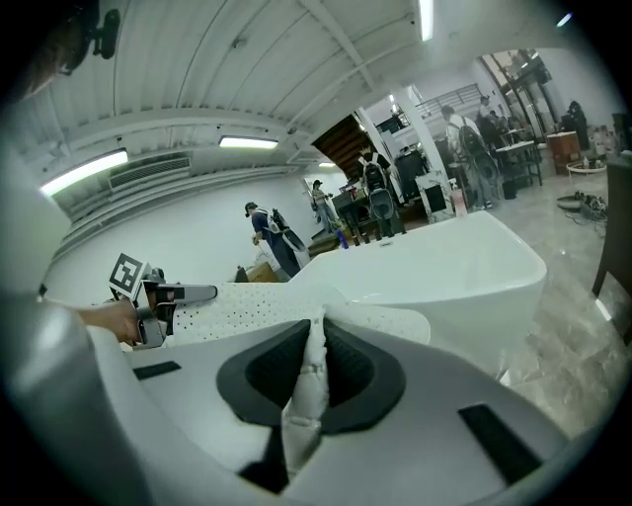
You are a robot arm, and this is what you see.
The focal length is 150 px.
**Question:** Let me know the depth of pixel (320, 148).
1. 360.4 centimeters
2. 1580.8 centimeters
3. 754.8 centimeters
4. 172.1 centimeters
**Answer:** 1. 360.4 centimeters

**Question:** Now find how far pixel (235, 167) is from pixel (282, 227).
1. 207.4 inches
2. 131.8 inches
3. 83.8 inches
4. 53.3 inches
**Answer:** 3. 83.8 inches

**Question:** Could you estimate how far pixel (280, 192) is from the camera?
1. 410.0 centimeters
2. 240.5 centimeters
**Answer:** 1. 410.0 centimeters

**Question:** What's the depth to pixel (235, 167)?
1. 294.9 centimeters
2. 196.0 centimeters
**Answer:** 1. 294.9 centimeters

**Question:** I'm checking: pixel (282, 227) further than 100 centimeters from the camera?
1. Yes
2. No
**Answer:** 1. Yes

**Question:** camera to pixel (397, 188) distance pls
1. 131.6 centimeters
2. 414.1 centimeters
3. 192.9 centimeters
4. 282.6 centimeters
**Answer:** 4. 282.6 centimeters

